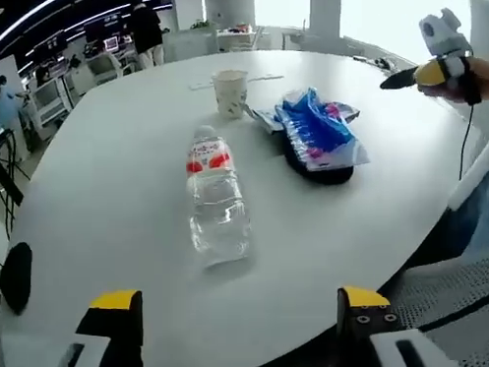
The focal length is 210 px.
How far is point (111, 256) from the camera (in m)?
0.19
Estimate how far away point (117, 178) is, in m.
0.27
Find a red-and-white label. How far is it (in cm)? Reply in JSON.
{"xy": [210, 155], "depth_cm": 20.0}
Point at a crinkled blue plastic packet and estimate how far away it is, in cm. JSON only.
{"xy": [317, 129], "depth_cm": 25.0}
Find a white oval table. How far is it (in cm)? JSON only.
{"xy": [115, 163], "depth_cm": 29.3}
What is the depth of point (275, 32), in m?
2.84
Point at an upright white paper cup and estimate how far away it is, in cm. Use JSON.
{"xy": [230, 91], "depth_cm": 31.8}
